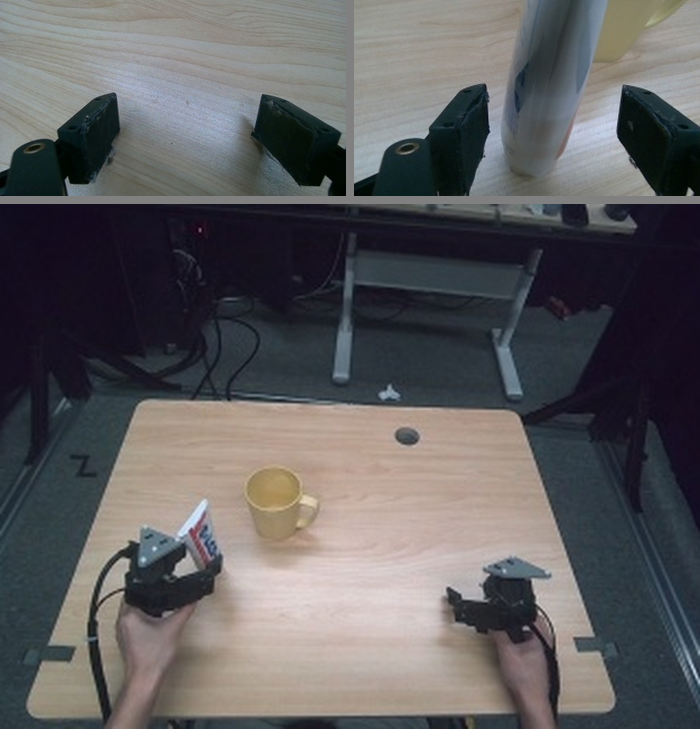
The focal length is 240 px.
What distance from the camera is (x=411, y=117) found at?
17.3cm

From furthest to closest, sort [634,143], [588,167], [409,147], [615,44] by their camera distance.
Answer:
1. [615,44]
2. [588,167]
3. [634,143]
4. [409,147]

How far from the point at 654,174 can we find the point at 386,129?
0.164m

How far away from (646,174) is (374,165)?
0.154 metres

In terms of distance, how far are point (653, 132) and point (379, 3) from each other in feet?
0.885

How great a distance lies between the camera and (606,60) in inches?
8.52

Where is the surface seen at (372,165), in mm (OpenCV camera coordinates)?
(-97, 42, 153)

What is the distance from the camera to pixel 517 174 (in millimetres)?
157

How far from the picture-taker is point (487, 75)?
0.200 metres

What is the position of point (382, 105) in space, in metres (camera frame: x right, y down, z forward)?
(-0.105, 0.006, 0.177)

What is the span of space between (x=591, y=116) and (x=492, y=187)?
0.293 feet

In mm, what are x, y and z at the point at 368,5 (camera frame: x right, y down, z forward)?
(-157, -92, 236)

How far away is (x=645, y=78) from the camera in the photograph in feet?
0.694

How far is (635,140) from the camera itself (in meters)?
0.089

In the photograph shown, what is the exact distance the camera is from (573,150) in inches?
6.66

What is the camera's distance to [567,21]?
0.266 feet

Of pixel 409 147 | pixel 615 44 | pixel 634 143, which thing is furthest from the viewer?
pixel 615 44

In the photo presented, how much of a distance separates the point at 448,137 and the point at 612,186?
125 mm

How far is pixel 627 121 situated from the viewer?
0.312 ft

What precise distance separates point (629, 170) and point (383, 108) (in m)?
0.178

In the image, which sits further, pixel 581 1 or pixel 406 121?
pixel 406 121

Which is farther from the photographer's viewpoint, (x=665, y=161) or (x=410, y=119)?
(x=410, y=119)
